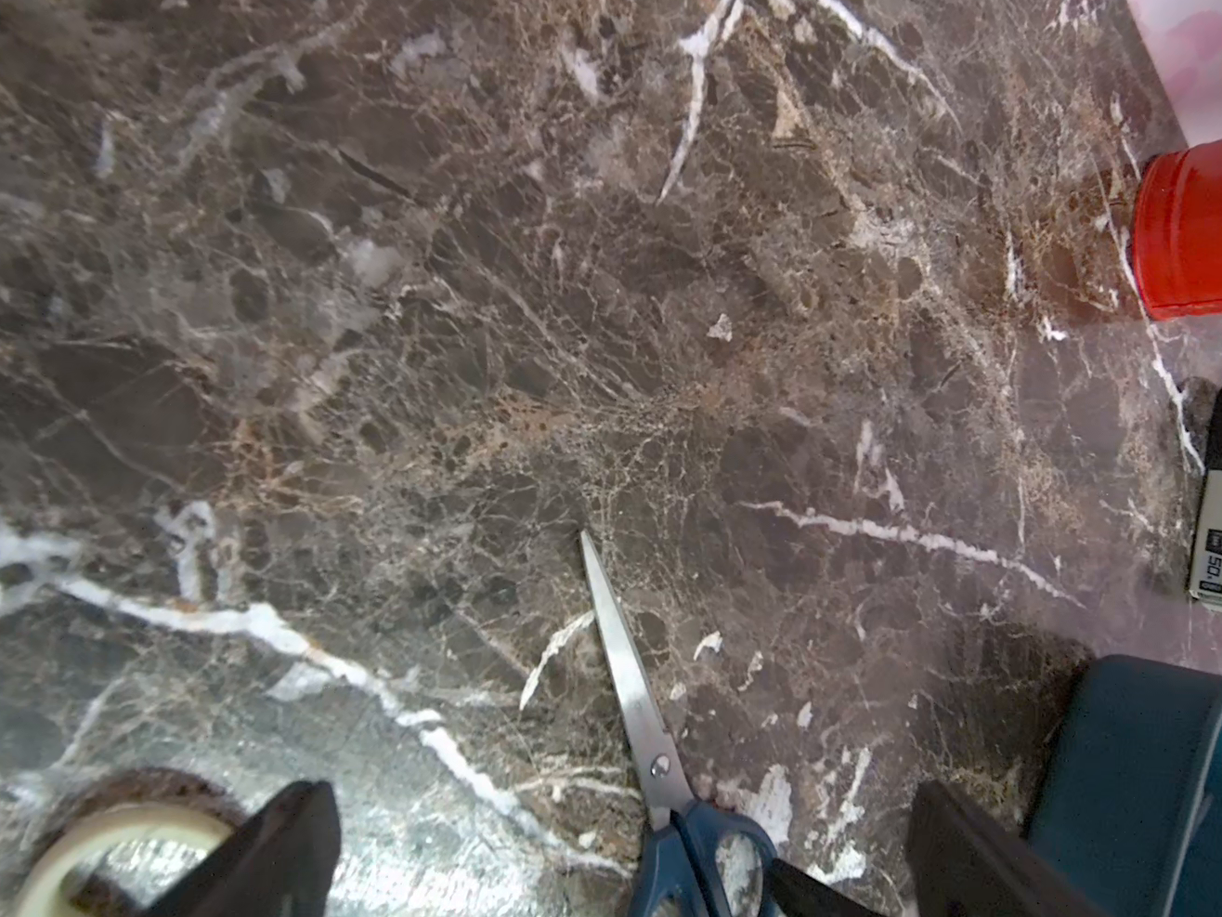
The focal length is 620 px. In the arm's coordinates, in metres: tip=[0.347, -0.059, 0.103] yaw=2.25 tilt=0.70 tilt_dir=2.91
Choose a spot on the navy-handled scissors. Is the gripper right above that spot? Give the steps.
Navy-handled scissors: at (680, 871)
Going straight down, the gripper lands at: (438, 645)
Gap right in the image ≈ 0.078 m
Gap up in the image ≈ -0.086 m
Image right, in the arm's axes = (cos(yaw), sin(yaw)) = (cos(2.25), sin(2.25)) = (-0.628, 0.778)
Image up, in the arm's axes = (-sin(yaw), cos(yaw)) = (-0.778, -0.628)
Move = gap right * image right + gap up * image up = 0.078 * (-0.628, 0.778) + (-0.086) * (-0.778, -0.628) = (0.018, 0.115) m
Goal = tip + move = (0.347, -0.059) + (0.018, 0.115) = (0.365, 0.056) m
Length of the move = sqrt(0.018^2 + 0.115^2) = 0.116 m
Lined up (within 0.02 m)? 0.116 >= 0.02, so no
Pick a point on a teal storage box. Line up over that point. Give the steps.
Teal storage box: at (1156, 821)
Going straight down, the gripper lands at: (438, 645)
Gap right in the image ≈ 0.316 m
Gap up in the image ≈ -0.121 m
Image right, in the arm's axes = (cos(yaw), sin(yaw)) = (cos(2.25), sin(2.25)) = (-0.628, 0.778)
Image up, in the arm's axes = (-sin(yaw), cos(yaw)) = (-0.778, -0.628)
Move = gap right * image right + gap up * image up = 0.316 * (-0.628, 0.778) + (-0.121) * (-0.778, -0.628) = (-0.104, 0.322) m
Goal = tip + move = (0.347, -0.059) + (-0.104, 0.322) = (0.243, 0.263) m
Length of the move = sqrt((-0.104)^2 + 0.322^2) = 0.338 m
Lined up to begin with (within 0.02 m)? 0.338 >= 0.02, so no
